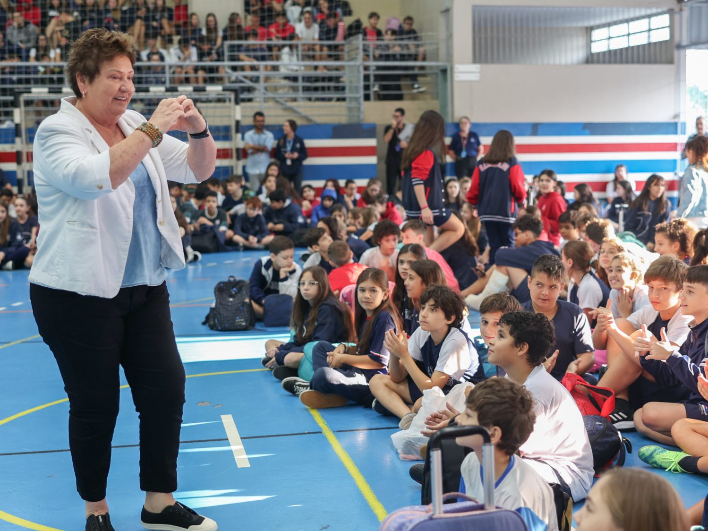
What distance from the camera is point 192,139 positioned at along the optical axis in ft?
12.5

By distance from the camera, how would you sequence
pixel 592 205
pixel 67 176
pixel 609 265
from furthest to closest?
pixel 592 205 > pixel 609 265 > pixel 67 176

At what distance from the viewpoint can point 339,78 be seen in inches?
739

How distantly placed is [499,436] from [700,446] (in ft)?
6.19

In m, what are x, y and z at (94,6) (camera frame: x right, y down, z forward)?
(-4.98, -4.97, 18.53)

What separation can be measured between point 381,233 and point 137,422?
8.83 feet

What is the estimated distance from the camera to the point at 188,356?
765cm

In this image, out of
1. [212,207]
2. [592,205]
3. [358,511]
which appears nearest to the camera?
[358,511]

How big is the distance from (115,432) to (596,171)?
14.3m

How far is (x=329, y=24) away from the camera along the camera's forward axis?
18.9 metres

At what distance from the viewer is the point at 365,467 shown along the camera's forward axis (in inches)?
193

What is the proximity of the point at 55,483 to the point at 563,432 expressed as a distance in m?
2.46

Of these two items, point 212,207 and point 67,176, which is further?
point 212,207

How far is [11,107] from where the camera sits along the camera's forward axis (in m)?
16.9

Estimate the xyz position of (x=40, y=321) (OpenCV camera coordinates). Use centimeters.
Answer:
(-115, 20, 361)

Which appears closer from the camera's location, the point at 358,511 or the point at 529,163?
the point at 358,511

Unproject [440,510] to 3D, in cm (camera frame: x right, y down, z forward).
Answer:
(22, 63, 250)

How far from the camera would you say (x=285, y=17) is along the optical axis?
19.1 metres

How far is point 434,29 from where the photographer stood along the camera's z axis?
18545 millimetres

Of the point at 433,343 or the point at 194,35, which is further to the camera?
the point at 194,35

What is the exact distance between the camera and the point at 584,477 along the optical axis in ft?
13.3

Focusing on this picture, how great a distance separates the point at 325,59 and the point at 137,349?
15.3m

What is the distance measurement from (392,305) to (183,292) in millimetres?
5119
